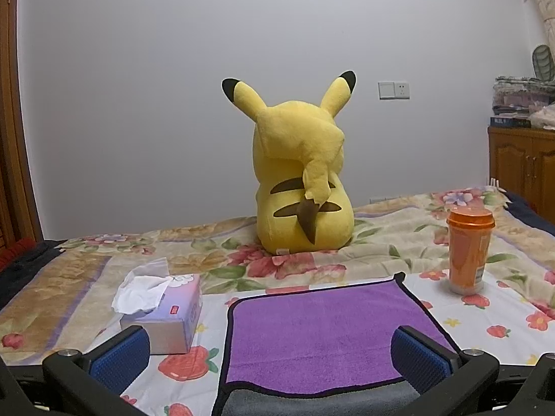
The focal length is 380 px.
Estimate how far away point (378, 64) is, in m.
1.718
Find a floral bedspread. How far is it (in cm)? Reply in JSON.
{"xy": [396, 244], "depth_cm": 86.0}
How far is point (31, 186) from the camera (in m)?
1.708
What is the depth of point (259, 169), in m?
0.919
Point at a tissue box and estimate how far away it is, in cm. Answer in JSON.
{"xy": [169, 326], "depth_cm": 47.0}
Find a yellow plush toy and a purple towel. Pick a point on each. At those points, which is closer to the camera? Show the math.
Yellow plush toy: at (304, 205), depth: about 81.0 cm
Purple towel: at (318, 340), depth: about 48.7 cm
Comparison: 48.7 < 81.0
Answer: purple towel
